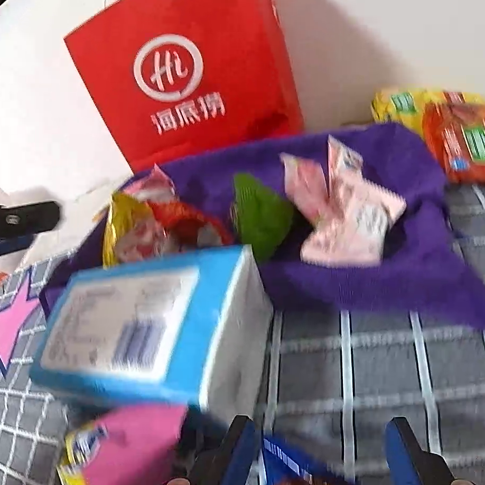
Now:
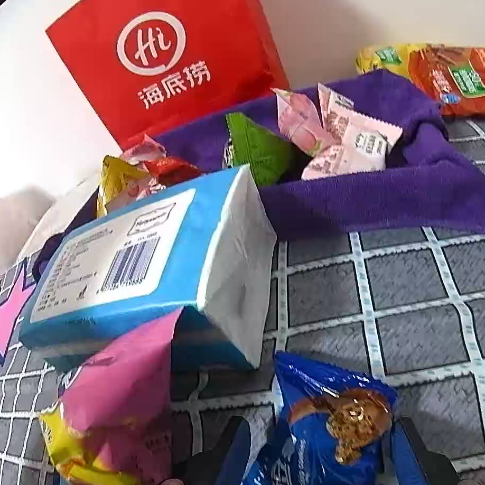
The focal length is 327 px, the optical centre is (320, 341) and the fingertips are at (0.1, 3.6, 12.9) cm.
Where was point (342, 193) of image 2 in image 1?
[336, 282]
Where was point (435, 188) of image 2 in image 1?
[424, 286]
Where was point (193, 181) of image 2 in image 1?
[197, 256]
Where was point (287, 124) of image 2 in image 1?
[293, 192]
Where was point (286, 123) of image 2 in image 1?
[292, 191]
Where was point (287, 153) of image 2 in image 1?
[291, 216]
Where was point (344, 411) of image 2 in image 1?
out of view
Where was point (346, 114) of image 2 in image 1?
[352, 182]
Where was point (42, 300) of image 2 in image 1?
[52, 347]
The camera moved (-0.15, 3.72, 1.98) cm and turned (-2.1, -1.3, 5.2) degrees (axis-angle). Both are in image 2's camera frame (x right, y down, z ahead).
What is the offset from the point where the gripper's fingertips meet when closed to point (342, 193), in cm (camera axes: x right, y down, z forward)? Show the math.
Same point in image 1: (336, 282)
Lens distortion: too large to triangulate
Depth by eye ≈ 15.9 cm
Right of the camera ≈ 1.1 cm
Down from the camera ≈ -7.8 cm
From the fingertips = (right, down, depth) − fingertips = (1.1, -7.8, 15.9) − (0.1, 3.6, 12.9) = (1.0, -11.4, 3.0) cm
Would closing now pinch that exact spot? no
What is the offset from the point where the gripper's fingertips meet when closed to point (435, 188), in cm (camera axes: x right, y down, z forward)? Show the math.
Same point in image 1: (424, 286)
Lens distortion: too large to triangulate
Depth by eye ≈ 14.9 cm
Right of the camera ≈ 6.0 cm
Down from the camera ≈ -8.0 cm
From the fingertips = (right, down, depth) − fingertips = (6.0, -8.0, 14.9) − (0.1, 3.6, 12.9) = (5.9, -11.6, 2.0) cm
Would closing now pinch that exact spot? no
